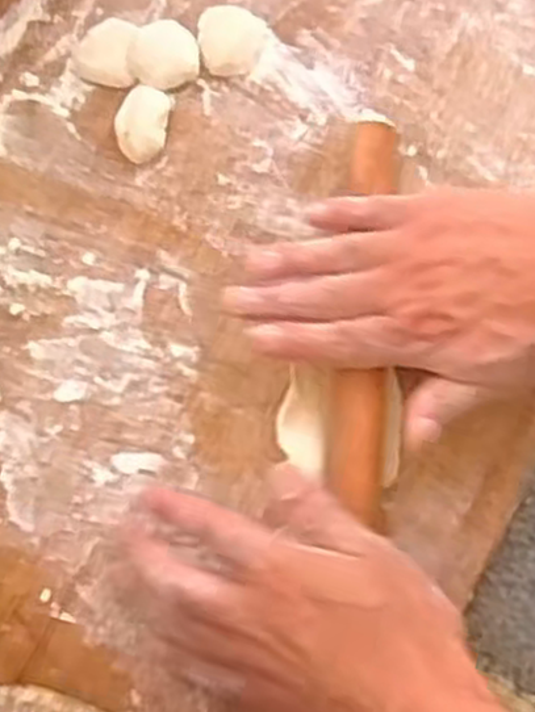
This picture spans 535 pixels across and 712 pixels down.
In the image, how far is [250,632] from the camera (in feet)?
1.55

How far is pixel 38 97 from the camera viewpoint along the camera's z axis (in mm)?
549

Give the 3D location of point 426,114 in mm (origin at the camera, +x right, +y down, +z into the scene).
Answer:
(89, -135, 547)

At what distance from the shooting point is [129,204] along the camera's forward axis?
0.54 m

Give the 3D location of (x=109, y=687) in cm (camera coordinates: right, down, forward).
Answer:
(-7.7, 15.9, 51.7)

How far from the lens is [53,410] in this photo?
531 millimetres

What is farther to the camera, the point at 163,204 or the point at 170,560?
the point at 163,204

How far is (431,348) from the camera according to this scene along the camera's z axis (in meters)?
0.49

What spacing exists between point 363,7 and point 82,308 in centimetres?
23.3

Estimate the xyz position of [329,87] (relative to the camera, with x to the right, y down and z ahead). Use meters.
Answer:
(0.035, -0.151, 0.550)

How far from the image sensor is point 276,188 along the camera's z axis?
1.786 ft

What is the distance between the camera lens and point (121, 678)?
51.6 cm

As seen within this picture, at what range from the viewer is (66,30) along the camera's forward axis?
0.56 meters

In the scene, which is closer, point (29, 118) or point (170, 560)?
point (170, 560)

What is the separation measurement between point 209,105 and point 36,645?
29.4 cm

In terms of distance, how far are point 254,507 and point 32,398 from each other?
0.13 m

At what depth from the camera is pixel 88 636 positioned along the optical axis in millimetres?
518

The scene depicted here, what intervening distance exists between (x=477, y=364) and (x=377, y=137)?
0.13 metres

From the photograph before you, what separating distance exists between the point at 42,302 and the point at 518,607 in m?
0.29

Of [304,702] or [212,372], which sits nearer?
[304,702]

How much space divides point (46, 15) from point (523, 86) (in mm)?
276
